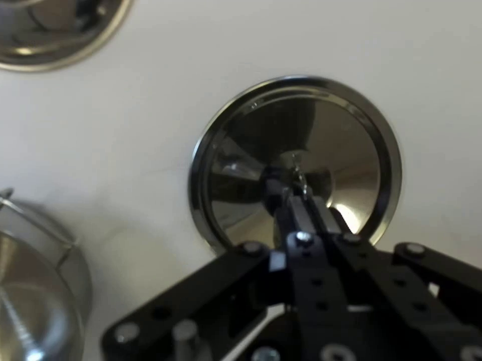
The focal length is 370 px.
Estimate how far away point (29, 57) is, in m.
0.153
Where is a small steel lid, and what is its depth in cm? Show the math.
Position in the image: (299, 123)
Edge pixels: (191, 168), (399, 155)
Span in the image = √((399 − 191)² + (168 − 155)²) = 208 px
Actual span ≈ 9.3 cm
Distance = focal length × actual span ÷ span in the image = 370 × 9.3 ÷ 208 = 16.5 cm
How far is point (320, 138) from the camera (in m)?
0.157
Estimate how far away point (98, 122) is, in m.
0.161
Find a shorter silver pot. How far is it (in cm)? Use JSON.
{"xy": [3, 281], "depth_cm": 13.7}
